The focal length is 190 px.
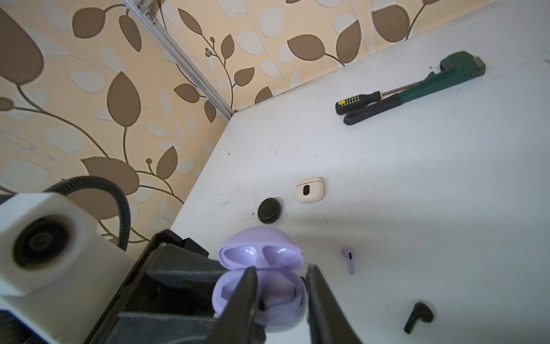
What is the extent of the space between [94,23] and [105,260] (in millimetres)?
714

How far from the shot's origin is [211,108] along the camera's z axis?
0.820m

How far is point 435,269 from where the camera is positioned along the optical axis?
0.213 meters

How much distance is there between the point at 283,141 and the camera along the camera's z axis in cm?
51.1

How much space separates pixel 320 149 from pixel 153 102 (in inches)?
22.56

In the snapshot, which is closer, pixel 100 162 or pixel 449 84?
pixel 449 84

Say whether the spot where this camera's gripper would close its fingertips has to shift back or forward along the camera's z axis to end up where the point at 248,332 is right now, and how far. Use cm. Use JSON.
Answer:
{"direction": "back", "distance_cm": 2.5}

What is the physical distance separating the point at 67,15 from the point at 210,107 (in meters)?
0.427

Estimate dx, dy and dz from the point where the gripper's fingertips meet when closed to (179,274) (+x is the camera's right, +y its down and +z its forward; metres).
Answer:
(-0.063, 0.013, 0.027)

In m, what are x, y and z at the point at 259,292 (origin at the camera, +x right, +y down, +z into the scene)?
(-0.011, 0.059, 0.096)

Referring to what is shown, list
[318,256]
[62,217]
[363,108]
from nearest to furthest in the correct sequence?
[62,217] → [318,256] → [363,108]

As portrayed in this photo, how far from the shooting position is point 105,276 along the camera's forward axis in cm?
12.3

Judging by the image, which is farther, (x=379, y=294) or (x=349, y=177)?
(x=349, y=177)

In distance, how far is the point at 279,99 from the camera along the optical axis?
673mm

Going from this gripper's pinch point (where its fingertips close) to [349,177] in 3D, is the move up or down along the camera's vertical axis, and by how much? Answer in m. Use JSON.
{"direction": "up", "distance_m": 0.032}

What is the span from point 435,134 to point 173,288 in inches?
14.78

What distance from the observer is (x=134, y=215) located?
55.5 centimetres

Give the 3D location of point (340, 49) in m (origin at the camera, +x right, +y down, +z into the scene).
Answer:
(0.170, -0.319, 0.564)

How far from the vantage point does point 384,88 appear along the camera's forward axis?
421 mm

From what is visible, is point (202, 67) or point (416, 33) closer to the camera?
point (416, 33)

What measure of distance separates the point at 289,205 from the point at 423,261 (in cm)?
21.4

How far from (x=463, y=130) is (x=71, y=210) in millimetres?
418

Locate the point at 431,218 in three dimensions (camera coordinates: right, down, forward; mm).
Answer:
(187, 61, 241)

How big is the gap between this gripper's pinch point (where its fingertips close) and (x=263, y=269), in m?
0.013

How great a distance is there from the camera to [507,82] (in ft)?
0.938

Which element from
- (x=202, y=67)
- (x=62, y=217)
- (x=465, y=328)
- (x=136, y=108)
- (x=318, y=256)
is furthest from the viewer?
(x=202, y=67)

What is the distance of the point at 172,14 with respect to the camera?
617mm
